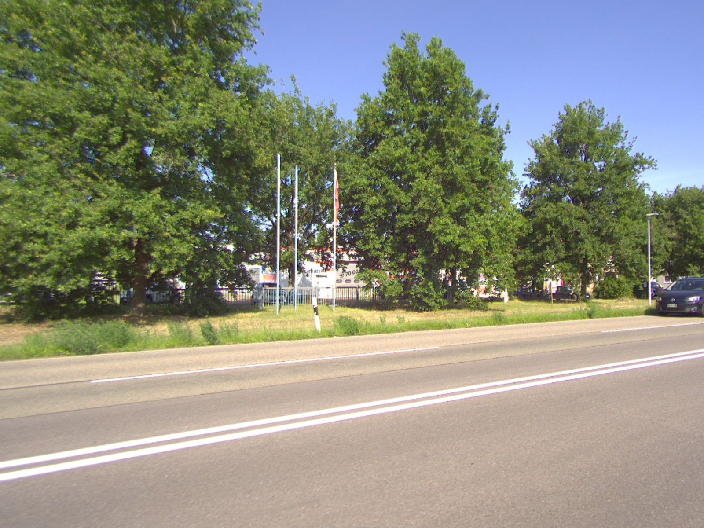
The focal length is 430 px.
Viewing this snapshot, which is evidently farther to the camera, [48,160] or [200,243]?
[200,243]

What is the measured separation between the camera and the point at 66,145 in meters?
13.8

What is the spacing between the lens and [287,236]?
26.7 metres

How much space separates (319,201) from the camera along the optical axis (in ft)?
86.9

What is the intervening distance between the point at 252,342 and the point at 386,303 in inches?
606

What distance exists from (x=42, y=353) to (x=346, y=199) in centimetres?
1886

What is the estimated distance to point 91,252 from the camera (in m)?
12.7

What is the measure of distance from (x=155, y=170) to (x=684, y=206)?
146 ft

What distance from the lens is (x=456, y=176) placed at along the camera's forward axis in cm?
2065

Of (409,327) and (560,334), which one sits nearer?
(560,334)

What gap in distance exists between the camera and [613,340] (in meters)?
9.42

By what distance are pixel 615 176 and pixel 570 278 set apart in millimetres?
7092

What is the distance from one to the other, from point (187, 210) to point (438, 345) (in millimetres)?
10225

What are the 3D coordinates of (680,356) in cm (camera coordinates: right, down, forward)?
(573, 155, 730)

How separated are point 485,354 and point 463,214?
13.6 m

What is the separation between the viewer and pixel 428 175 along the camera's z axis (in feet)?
69.2

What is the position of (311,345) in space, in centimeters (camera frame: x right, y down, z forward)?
(-85, 168, 929)

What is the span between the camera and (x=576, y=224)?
92.0ft

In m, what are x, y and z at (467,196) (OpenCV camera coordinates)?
(5.54, -3.10, 20.58)

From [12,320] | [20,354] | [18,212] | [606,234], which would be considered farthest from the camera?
[606,234]

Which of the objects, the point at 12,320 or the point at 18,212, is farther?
the point at 12,320

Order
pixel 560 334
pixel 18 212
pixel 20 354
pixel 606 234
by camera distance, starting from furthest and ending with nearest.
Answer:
pixel 606 234
pixel 18 212
pixel 560 334
pixel 20 354

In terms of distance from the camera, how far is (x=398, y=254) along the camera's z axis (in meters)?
22.2
